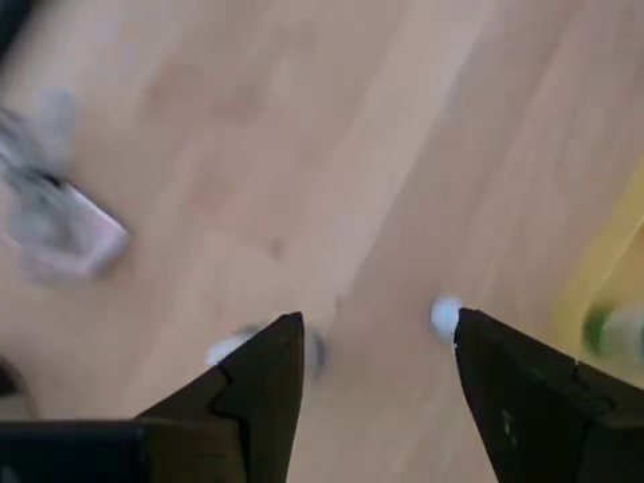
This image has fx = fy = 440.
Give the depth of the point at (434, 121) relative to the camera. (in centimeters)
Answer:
Maybe 28.1 centimeters.
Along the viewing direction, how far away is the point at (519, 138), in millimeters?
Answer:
Around 270 millimeters.
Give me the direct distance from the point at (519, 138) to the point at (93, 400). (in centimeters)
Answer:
Roughly 31.6 centimeters.
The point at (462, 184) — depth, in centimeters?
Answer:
I'd say 26.9 centimeters.
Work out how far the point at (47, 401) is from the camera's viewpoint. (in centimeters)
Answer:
The camera is 28.0 centimeters from the point at (47, 401).
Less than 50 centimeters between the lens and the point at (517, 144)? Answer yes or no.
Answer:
yes
